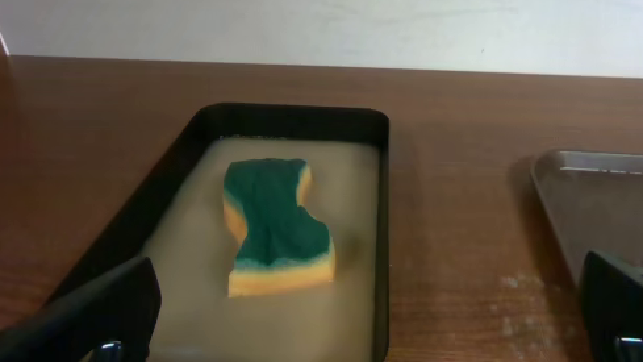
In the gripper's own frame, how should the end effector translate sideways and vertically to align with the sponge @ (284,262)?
6 cm to the left, 13 cm down
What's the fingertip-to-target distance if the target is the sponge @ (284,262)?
19 cm
